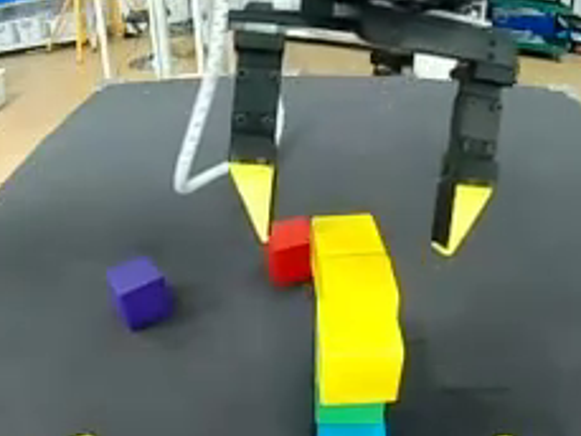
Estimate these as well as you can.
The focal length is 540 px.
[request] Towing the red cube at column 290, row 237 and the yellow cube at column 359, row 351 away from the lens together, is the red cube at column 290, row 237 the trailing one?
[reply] No.
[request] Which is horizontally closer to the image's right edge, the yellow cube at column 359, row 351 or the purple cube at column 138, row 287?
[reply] The yellow cube.
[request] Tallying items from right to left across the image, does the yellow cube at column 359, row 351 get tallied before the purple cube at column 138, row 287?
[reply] Yes.
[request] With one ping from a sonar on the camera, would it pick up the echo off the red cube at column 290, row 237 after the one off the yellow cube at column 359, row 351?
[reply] Yes.
